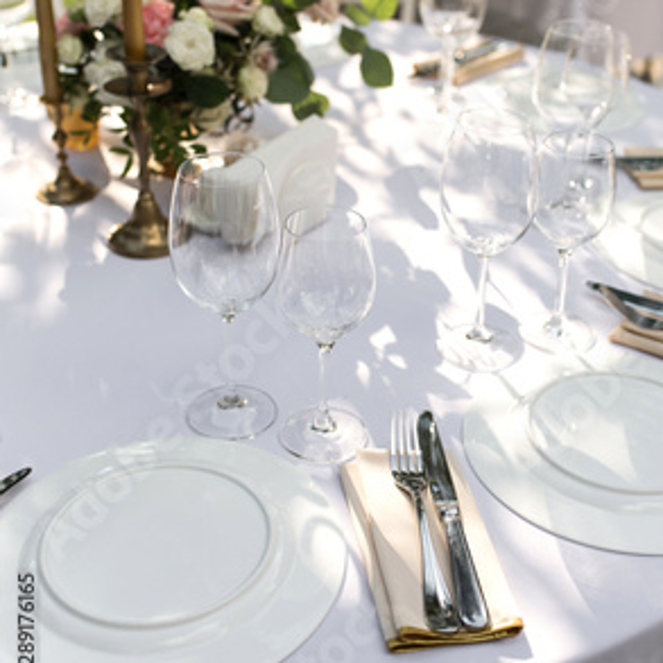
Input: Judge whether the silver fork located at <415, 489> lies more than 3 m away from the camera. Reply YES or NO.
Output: NO.
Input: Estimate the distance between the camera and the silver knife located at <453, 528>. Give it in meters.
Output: 1.29 m.
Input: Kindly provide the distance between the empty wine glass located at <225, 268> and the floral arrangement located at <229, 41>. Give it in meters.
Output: 0.40 m.
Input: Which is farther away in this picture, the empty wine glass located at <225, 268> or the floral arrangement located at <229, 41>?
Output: The floral arrangement.
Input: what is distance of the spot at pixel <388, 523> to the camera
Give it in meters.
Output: 1.29 m.
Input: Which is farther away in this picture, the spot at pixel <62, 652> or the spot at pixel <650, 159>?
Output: The spot at pixel <650, 159>.
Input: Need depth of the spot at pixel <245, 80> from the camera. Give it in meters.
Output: 1.71 m.
